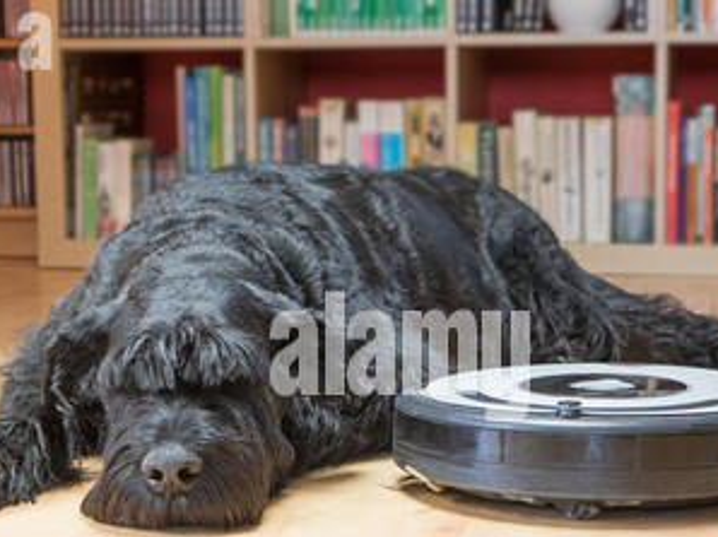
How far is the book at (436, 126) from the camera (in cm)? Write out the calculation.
Edges: (434, 97), (435, 164)
True size ≈ 19.2 cm
Apparent size = sqrt((435 - 434)^2 + (164 - 97)^2) = 67 px
Focal length ≈ 1670 px
Depth = focal length * true size / apparent size = 1670 * 19.2 / 67 = 478.6 cm
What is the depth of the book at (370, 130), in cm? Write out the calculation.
Edges: (368, 99), (369, 167)
True size ≈ 19.7 cm
Apparent size = sqrt((369 - 368)^2 + (167 - 99)^2) = 68 px
Depth = focal length * true size / apparent size = 1670 * 19.7 / 68 = 483.8 cm
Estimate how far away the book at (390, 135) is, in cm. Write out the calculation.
Edges: (392, 100), (392, 169)
True size ≈ 19.8 cm
Apparent size = 169 - 100 = 69 px
Depth = focal length * true size / apparent size = 1670 * 19.8 / 69 = 479.2 cm
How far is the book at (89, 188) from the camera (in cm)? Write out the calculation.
Edges: (93, 122), (88, 239)
True size ≈ 35.0 cm
Apparent size = sqrt((93 - 88)^2 + (239 - 122)^2) = 117 px
Depth = focal length * true size / apparent size = 1670 * 35.0 / 117 = 499.6 cm
